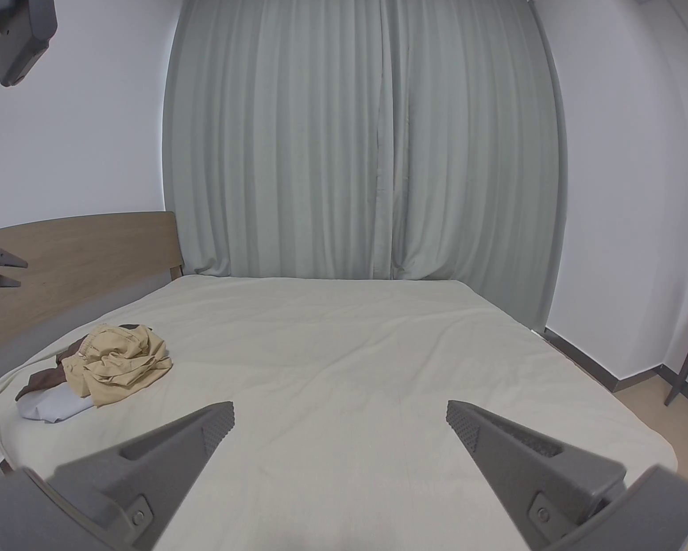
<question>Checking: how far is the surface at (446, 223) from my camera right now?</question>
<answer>1.343 m</answer>
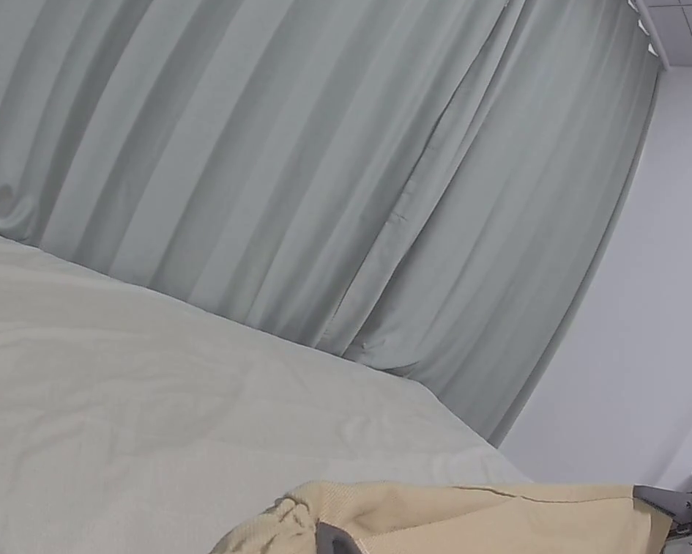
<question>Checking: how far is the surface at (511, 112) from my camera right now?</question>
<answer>1.463 m</answer>
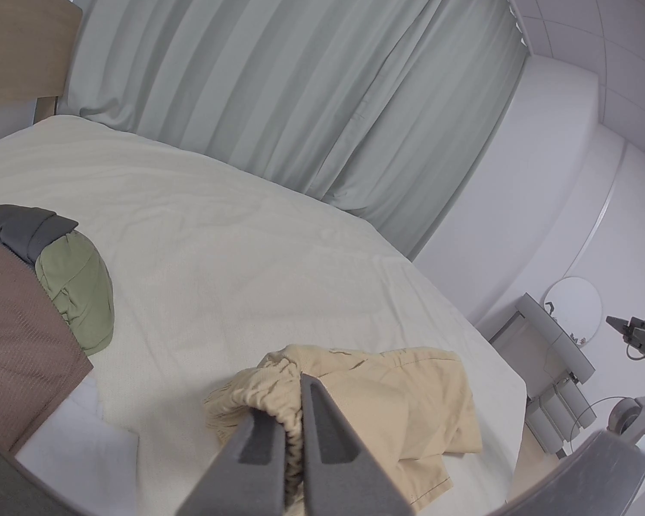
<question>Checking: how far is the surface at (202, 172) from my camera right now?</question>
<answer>0.701 m</answer>
